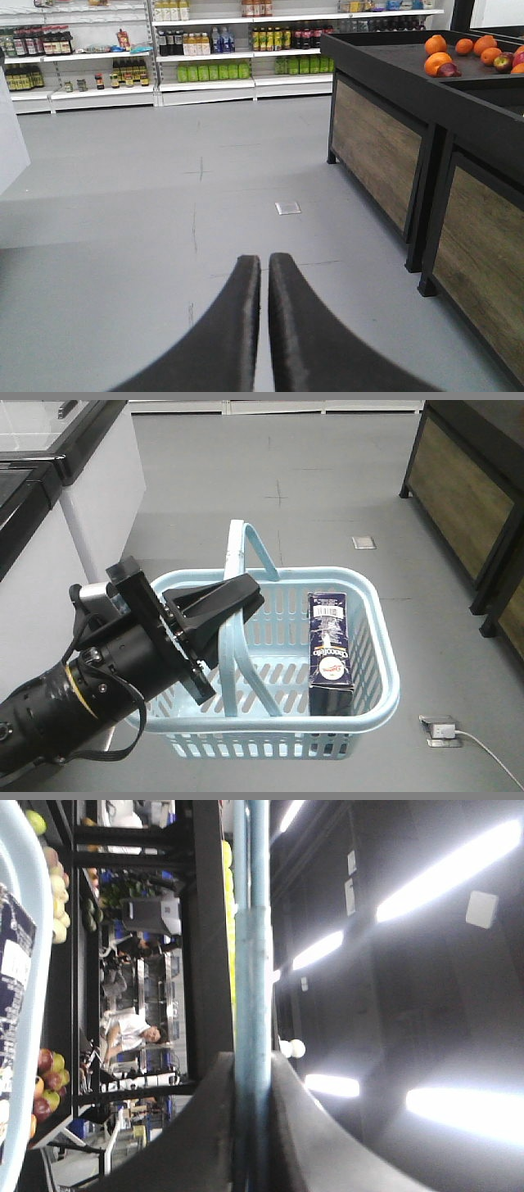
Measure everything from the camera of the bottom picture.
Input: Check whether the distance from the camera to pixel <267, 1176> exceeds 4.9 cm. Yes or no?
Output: Yes
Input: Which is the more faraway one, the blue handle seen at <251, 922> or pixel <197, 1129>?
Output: The blue handle seen at <251, 922>
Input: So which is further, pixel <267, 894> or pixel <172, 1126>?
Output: Pixel <267, 894>
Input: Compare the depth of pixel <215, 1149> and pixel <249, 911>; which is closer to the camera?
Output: Pixel <215, 1149>
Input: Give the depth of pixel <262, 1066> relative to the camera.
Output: Approximately 10.1 cm
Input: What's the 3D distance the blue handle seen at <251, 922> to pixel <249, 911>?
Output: Approximately 0.3 cm
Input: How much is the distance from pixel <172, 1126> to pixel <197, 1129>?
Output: Approximately 0.5 cm
